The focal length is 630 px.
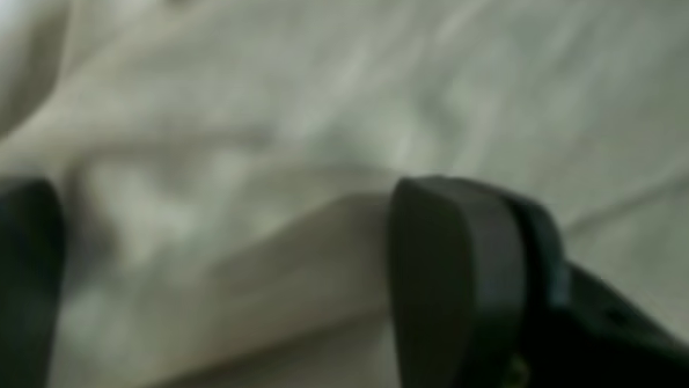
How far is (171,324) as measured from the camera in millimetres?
110

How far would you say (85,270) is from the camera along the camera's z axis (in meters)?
0.11

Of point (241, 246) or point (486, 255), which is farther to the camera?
point (241, 246)

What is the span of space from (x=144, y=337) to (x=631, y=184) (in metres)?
0.10

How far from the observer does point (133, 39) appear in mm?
109

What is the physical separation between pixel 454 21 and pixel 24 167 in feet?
0.27

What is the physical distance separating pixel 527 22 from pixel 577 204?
0.113 ft

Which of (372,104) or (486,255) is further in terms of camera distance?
(372,104)

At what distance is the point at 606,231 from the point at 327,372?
0.06 metres

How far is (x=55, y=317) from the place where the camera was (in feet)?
0.33

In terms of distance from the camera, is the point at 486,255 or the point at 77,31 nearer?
the point at 486,255

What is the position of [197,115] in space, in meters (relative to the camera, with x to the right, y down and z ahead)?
(-0.026, -0.014, 0.112)

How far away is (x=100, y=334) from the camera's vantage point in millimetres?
107

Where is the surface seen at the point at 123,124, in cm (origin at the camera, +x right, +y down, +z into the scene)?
(-4.0, -1.2, 11.0)

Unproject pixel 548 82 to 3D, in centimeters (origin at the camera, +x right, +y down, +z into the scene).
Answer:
(3.6, -2.0, 12.6)

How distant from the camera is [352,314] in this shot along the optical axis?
0.12 m

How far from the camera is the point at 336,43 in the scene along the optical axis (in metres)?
0.12

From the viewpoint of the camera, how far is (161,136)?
111mm

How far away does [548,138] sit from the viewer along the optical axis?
12.6cm

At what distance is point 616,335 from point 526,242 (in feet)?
0.05

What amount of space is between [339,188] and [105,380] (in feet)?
0.18
